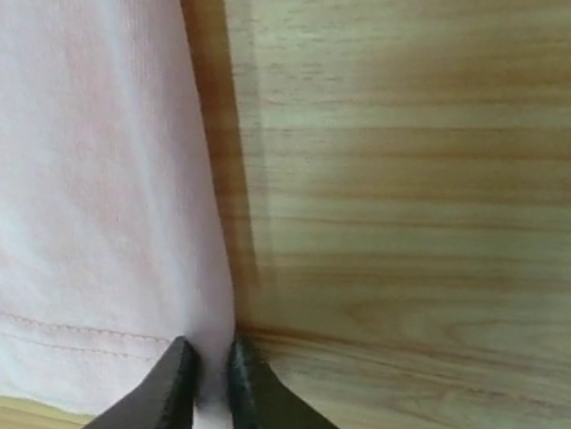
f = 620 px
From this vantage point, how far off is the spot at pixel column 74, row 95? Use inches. About 5.1 in from the camera.
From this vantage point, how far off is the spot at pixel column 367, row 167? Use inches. About 4.6 in from the camera.
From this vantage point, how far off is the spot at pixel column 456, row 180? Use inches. About 4.5 in from the camera.
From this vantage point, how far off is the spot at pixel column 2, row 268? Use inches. About 6.2 in from the camera.
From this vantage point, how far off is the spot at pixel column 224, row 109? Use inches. About 4.8 in from the camera.
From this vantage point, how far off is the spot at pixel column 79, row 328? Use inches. About 6.2 in from the camera.
